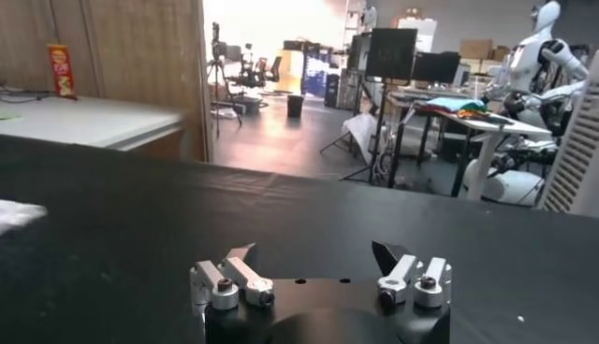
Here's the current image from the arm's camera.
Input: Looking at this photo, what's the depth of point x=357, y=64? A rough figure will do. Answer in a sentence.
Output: From the look of it, point x=357, y=64 is 3.0 m from the camera.
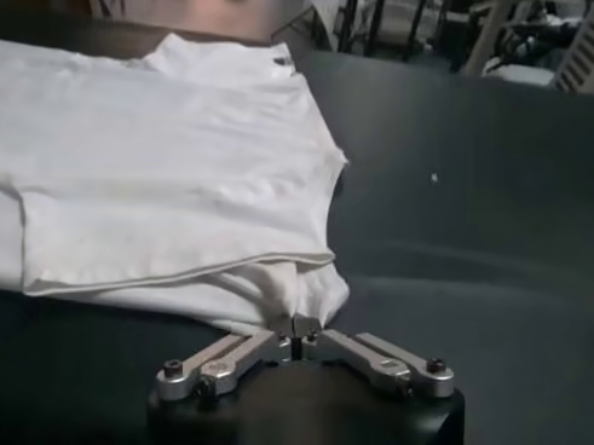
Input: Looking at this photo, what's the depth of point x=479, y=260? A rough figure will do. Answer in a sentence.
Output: From the look of it, point x=479, y=260 is 0.3 m from the camera.
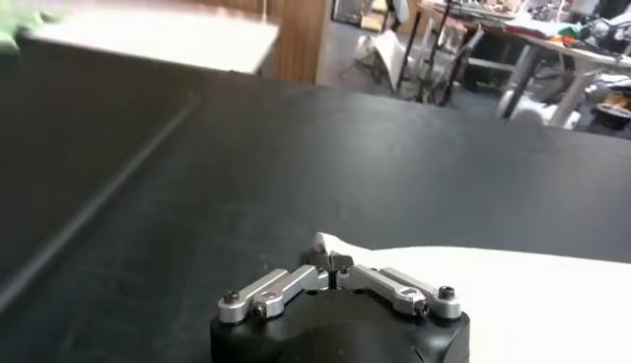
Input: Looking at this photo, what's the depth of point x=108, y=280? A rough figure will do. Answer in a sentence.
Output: From the look of it, point x=108, y=280 is 0.2 m from the camera.
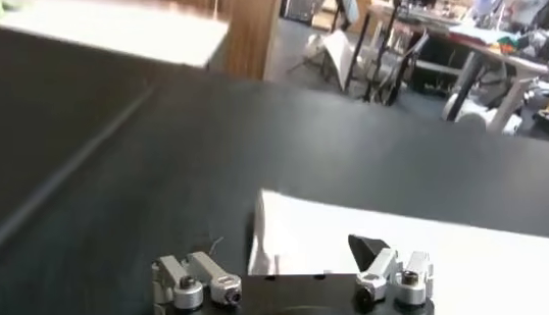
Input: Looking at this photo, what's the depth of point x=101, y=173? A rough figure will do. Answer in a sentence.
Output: From the look of it, point x=101, y=173 is 0.3 m from the camera.
